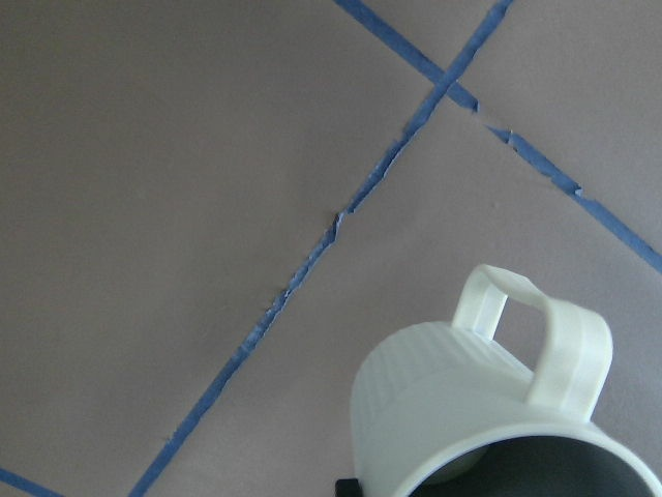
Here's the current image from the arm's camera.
The image puts the spot at pixel column 601, row 141 at a depth of 32.7 cm.
The image puts the spot at pixel column 90, row 466 at a depth of 33.9 cm.
As far as I can tell, the spot at pixel column 167, row 379 is 33.0 cm from the camera.
The spot at pixel column 544, row 246 sits 34.1 cm from the camera.
The real-world distance between the spot at pixel column 64, row 103 and the spot at pixel column 167, row 379 is approximately 18.6 cm.
distance from the spot at pixel column 90, row 466 to the spot at pixel column 544, row 246 is roughly 35.7 cm
